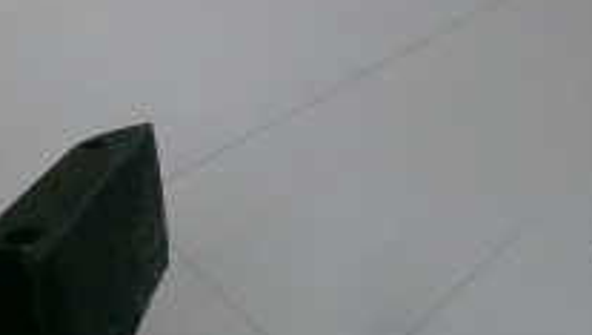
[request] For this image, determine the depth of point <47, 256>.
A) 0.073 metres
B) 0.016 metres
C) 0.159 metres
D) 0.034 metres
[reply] A)
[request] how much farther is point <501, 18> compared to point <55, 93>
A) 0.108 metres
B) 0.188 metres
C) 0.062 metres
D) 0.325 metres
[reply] C)
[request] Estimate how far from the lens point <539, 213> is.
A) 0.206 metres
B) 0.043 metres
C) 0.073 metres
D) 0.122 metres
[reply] A)
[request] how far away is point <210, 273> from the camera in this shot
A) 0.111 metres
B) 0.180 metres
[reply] B)
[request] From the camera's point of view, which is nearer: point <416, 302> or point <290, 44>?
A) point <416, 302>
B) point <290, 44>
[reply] A)
